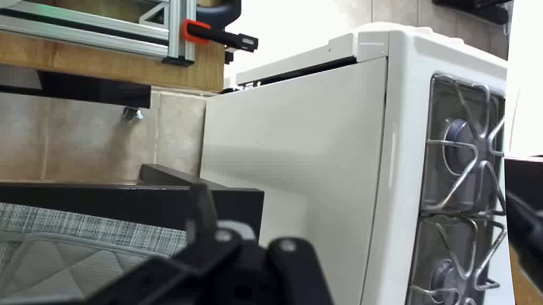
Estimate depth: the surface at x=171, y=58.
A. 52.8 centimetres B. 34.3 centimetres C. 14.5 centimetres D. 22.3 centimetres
A
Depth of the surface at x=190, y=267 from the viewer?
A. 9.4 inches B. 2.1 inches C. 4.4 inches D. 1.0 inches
C
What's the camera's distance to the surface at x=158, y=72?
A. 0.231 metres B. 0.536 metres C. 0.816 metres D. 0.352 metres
B
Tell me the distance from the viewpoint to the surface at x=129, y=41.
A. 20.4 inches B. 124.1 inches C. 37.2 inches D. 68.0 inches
A
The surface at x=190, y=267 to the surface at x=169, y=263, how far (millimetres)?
10 millimetres.
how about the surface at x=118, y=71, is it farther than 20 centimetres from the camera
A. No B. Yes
B
